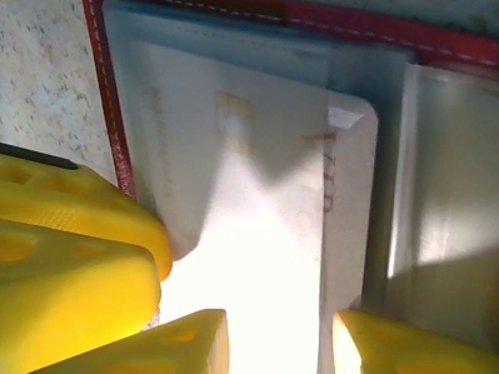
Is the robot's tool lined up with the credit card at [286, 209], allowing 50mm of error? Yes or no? yes
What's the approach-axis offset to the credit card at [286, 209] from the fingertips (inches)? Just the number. 0.3
